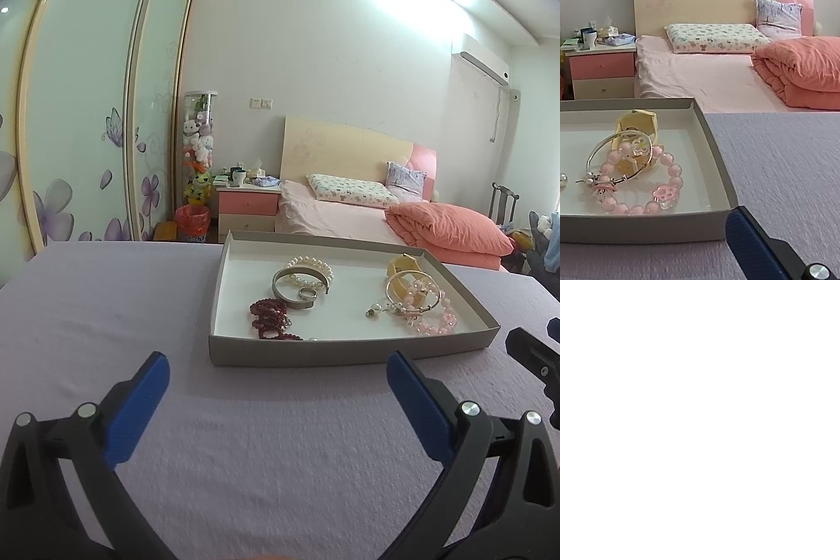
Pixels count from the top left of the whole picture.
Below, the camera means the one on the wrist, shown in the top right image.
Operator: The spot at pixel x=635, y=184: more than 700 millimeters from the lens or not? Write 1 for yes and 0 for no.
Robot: 0
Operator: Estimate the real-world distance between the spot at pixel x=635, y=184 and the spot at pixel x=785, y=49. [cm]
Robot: Approximately 116.6 centimeters.
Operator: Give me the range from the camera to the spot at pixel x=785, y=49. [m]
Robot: About 1.255 meters from the camera.
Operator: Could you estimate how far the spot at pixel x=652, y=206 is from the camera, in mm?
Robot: That's 240 millimeters.
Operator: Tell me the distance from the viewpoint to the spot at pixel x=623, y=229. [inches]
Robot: About 8.0 inches.
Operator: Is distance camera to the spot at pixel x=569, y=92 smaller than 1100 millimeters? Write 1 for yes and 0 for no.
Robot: 0
